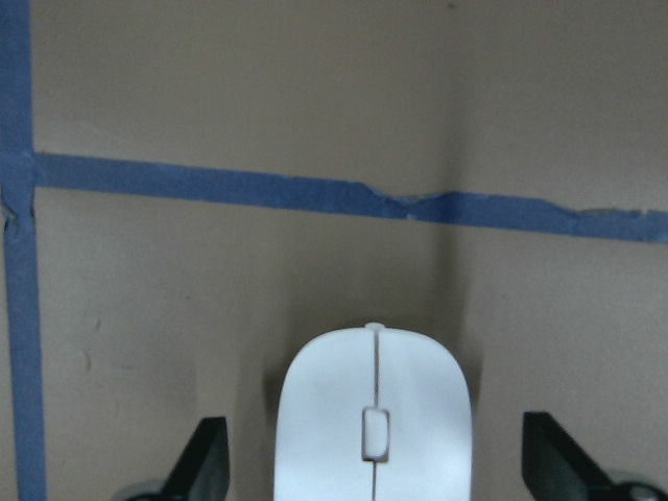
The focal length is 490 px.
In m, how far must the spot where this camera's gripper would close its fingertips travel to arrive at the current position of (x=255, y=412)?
0.039

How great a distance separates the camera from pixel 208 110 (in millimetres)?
140

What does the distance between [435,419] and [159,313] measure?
0.295 ft

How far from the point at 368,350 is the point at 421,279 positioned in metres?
0.029

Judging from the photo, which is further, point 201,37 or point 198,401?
point 198,401

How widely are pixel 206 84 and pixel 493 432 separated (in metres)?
0.143

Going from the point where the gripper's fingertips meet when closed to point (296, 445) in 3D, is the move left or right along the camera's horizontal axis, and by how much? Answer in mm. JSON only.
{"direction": "left", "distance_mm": 23}

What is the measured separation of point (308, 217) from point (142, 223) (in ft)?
0.166

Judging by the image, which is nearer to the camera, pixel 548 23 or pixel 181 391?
pixel 548 23

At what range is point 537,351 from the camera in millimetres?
156

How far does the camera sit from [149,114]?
0.461 ft

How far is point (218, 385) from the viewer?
15.9 centimetres

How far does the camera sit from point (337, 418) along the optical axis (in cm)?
13.6

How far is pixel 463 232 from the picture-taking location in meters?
0.147

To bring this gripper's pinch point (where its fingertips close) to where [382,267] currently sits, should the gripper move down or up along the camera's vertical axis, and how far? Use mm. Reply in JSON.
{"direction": "up", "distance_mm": 52}

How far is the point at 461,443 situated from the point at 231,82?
4.77 inches

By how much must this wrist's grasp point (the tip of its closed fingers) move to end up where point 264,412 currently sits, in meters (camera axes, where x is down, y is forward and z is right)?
(-0.004, 0.001, -0.036)

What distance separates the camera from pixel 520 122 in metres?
0.141

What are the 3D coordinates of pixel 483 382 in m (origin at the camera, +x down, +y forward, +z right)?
(0.043, 0.158, 0.048)

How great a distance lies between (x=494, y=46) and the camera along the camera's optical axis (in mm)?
136

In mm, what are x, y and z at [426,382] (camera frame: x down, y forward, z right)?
(37, 136, 25)

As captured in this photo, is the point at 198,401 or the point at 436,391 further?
the point at 198,401

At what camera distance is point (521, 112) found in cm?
14.0

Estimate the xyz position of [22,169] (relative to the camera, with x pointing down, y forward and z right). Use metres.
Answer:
(-0.024, 0.144, -0.093)

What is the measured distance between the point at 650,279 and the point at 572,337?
0.030 meters
